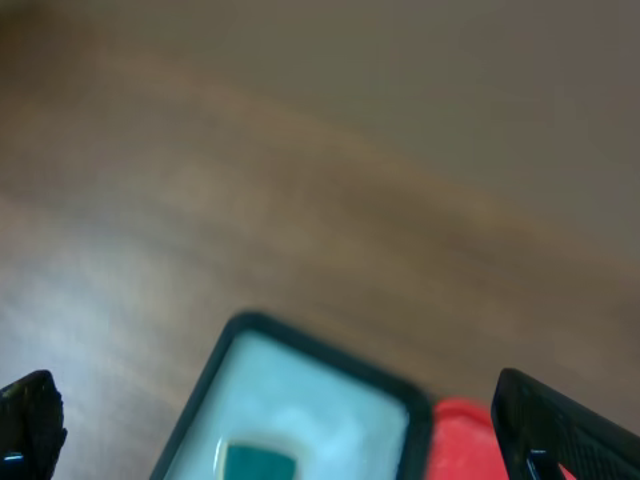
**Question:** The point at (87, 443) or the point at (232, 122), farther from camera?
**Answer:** The point at (232, 122)

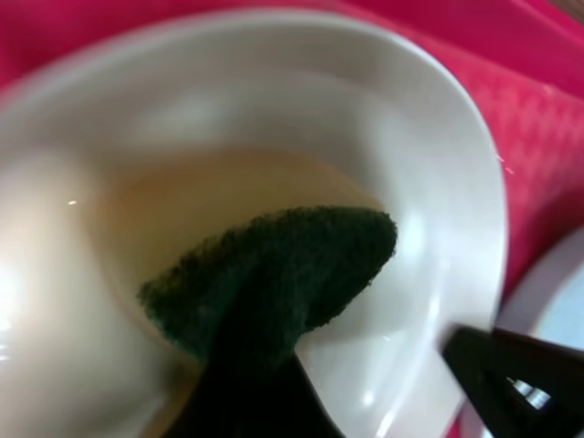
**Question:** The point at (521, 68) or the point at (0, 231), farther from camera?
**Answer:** The point at (521, 68)

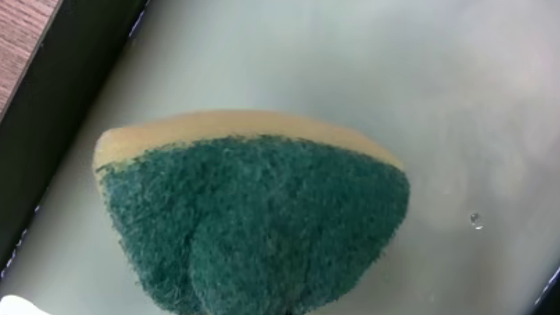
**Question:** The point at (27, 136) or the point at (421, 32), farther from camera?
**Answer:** The point at (421, 32)

